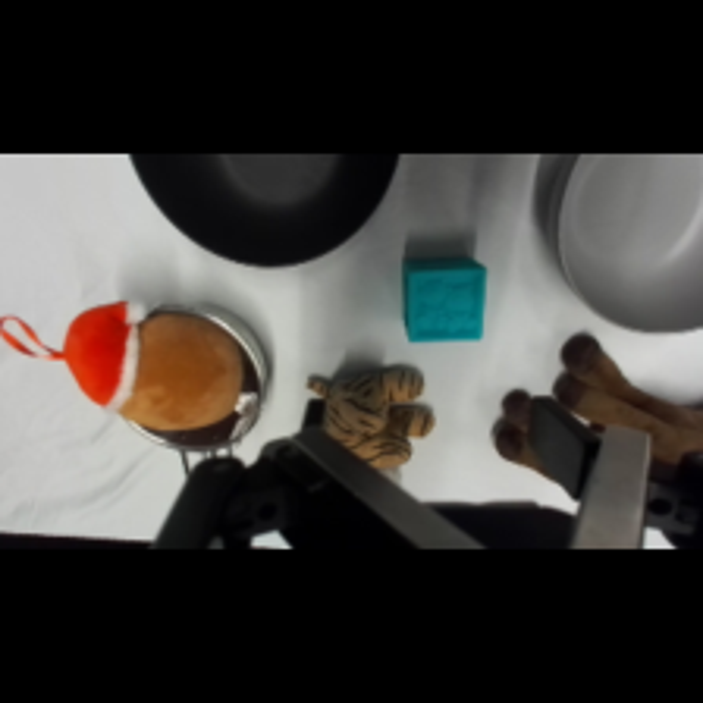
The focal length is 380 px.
(1) Give me the depth of the surface at (597, 208).
Solution: It's 30.3 cm away.
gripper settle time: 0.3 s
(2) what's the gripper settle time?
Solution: the gripper settle time is 0.3 s.
(3) Tell me the distance between the camera and the cube at (444, 296).
Solution: Somewhere near 28.5 cm.
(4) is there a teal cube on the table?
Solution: yes, there's a teal cube sitting on the white surface.
(5) Would you say the black bowl at (265, 202) or the red cap at (95, 356) is farther from the camera?
Solution: The black bowl is the more distant one.
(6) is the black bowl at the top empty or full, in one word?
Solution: empty
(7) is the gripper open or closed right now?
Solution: the gripper is open, with its two fingers spread apart.
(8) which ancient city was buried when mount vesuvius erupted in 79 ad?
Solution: pompeii was buried by the eruption, along with nearby herculaneum.
